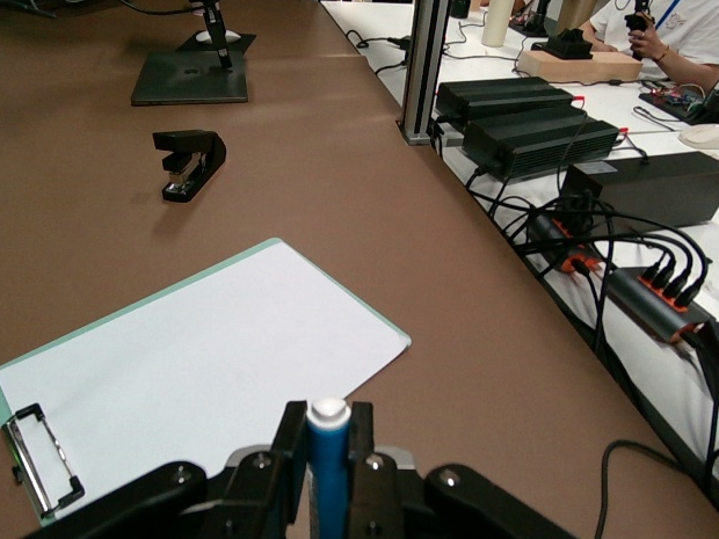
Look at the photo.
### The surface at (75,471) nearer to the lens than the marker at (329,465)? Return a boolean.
False

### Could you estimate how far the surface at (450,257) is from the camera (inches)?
Maybe 21.3 in.

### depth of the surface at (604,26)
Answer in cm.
Around 138.7 cm.

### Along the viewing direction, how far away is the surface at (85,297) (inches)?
17.8 in or so.

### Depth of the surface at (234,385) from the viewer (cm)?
Close to 38.5 cm.

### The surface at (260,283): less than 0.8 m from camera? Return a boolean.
True

